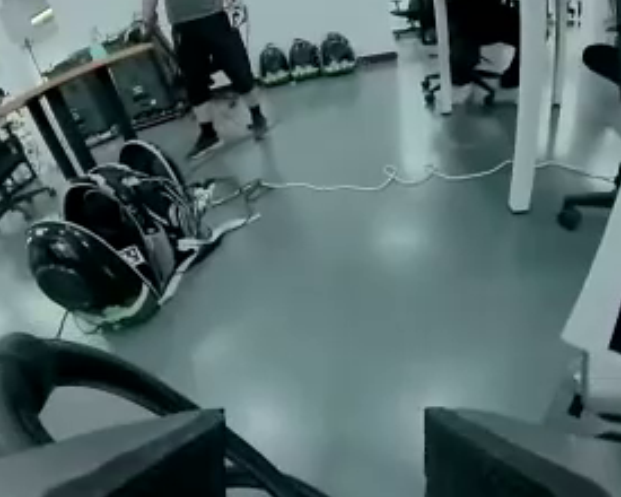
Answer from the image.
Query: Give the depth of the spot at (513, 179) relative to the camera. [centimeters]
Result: 100.5 centimeters
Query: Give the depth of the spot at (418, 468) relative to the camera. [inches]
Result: 21.6 inches
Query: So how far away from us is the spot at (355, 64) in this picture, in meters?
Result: 3.460 meters
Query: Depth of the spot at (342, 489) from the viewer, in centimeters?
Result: 55.3 centimeters
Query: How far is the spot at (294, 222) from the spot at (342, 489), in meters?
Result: 0.925 meters
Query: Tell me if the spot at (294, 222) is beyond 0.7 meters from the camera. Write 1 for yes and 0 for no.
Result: 1
